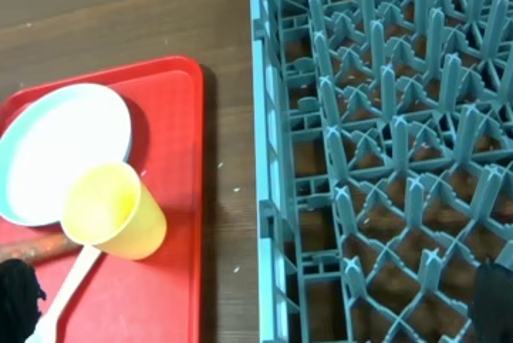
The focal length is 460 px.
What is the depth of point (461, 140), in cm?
37.6
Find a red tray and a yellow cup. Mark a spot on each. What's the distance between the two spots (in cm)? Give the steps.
Red tray: pixel (131, 316), depth ~ 42.0 cm
Yellow cup: pixel (111, 185), depth ~ 41.6 cm
Gap in the image plane ~ 12.2 cm
Depth gap = 42.0 - 41.6 = 0.4 cm
Total distance = sqrt(gap in the image plane**2 + depth gap**2) = sqrt(12.2**2 + 0.4**2) = 12.2 cm
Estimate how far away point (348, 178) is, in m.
0.418
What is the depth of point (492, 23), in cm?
41.6
